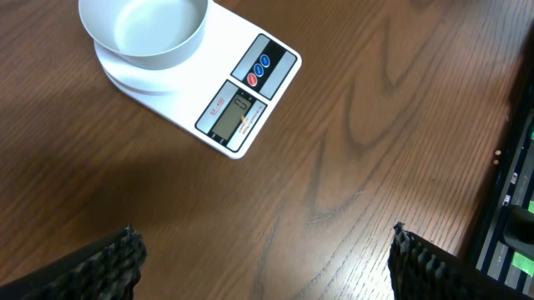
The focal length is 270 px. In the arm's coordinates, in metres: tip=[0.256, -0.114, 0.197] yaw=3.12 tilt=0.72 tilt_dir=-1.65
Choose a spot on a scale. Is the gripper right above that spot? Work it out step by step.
Scale: pixel (218, 92)
Where the gripper would land: (257, 231)
Gap right in the image ≈ -0.048 m
Gap up in the image ≈ 0.149 m
Image right, in the arm's axes = (cos(yaw), sin(yaw)) = (cos(3.12), sin(3.12)) = (-1.000, 0.022)
Image up, in the arm's axes = (-sin(yaw), cos(yaw)) = (-0.022, -1.000)
Move = gap right × image right + gap up × image up = -0.048 × (-1.000, 0.022) + 0.149 × (-0.022, -1.000) = (0.045, -0.150) m
Goal = tip + move = (0.256, -0.114) + (0.045, -0.150) = (0.301, -0.264) m
Length of the move = √(0.045² + (-0.150)²) = 0.157 m
Lined up (within 0.02 m)? 0.157 ≥ 0.02, so no
